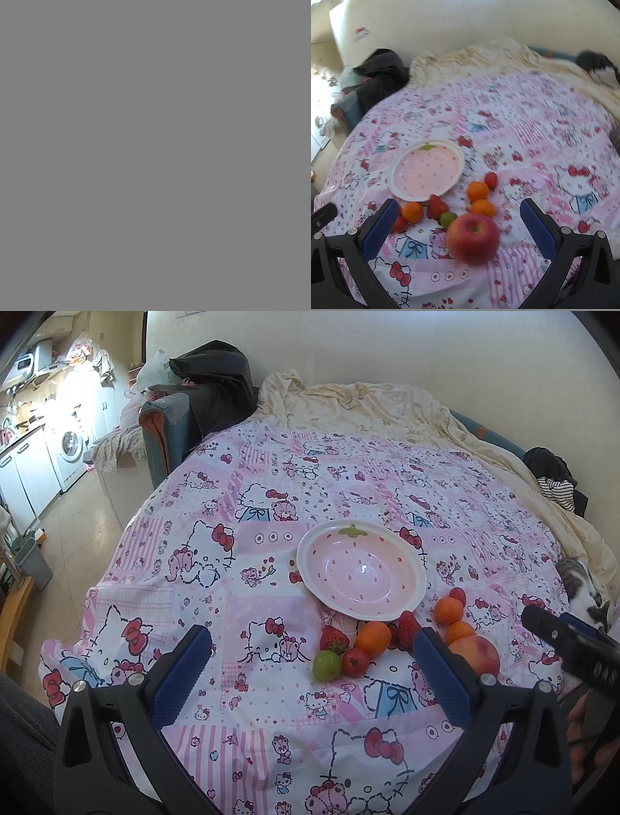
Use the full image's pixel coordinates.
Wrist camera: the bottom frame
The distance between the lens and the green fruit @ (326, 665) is 0.222 meters.
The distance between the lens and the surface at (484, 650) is 0.201 meters.
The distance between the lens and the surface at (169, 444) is 0.429 meters.
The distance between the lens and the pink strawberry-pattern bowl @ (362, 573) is 0.363 meters.
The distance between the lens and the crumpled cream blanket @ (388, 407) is 1.182 meters.
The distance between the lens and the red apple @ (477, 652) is 0.196 meters.
